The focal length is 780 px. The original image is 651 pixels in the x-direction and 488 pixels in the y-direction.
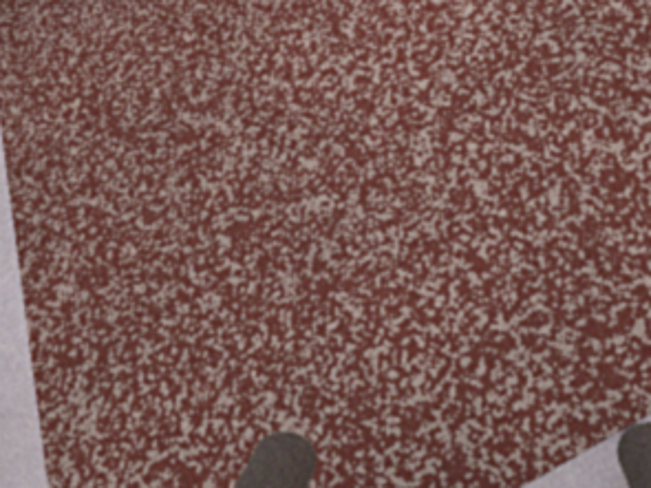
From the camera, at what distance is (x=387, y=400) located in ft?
0.592

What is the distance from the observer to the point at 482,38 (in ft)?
0.678

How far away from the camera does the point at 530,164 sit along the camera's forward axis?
0.611ft

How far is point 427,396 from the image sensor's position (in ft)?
0.580

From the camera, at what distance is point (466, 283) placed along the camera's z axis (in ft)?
0.598

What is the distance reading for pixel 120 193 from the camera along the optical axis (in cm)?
23.9
